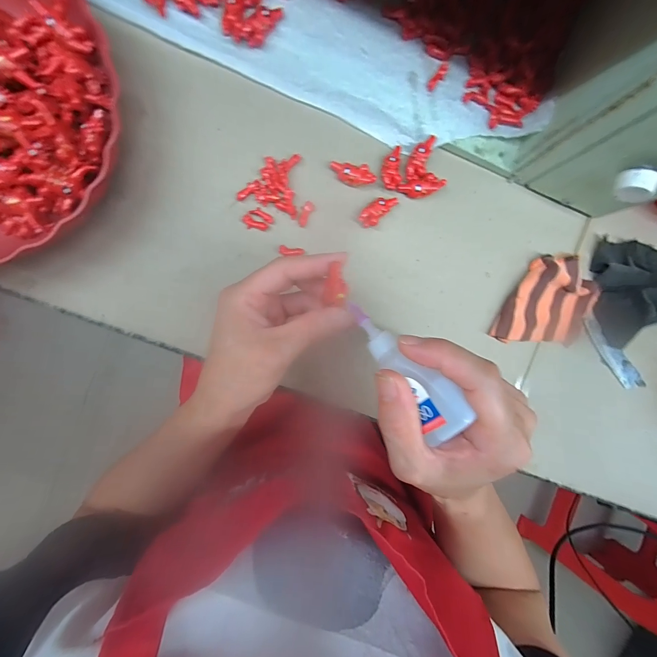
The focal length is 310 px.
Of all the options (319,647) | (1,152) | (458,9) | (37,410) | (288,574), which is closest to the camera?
(319,647)

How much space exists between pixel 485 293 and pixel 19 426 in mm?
1761

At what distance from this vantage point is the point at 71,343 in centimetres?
121.5

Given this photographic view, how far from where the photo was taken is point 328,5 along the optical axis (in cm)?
26.8

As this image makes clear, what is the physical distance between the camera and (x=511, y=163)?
29.6cm

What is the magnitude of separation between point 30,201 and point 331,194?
242 mm

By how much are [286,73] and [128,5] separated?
0.134m

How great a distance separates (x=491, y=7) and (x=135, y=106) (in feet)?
1.036

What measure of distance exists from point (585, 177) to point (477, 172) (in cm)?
8.8

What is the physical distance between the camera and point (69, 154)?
0.233 meters

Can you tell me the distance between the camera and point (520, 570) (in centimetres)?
26.7

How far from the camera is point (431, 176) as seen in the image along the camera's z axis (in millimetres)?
292

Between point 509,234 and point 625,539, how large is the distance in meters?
1.461

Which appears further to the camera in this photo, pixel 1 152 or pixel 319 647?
pixel 1 152

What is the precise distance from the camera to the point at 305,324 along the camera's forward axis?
0.632ft

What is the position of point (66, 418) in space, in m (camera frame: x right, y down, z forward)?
(-1.156, 0.399, 1.379)

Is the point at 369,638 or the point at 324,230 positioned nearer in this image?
the point at 369,638

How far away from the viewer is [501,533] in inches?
9.91

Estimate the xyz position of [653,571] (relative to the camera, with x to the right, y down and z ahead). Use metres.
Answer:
(1.055, 0.790, 1.015)

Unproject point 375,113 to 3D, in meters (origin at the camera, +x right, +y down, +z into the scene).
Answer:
(0.043, -0.197, 0.286)

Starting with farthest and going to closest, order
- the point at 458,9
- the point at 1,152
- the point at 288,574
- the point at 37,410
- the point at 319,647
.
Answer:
the point at 37,410 → the point at 458,9 → the point at 1,152 → the point at 288,574 → the point at 319,647

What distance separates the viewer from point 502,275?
31.5 cm

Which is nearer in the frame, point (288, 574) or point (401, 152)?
point (288, 574)
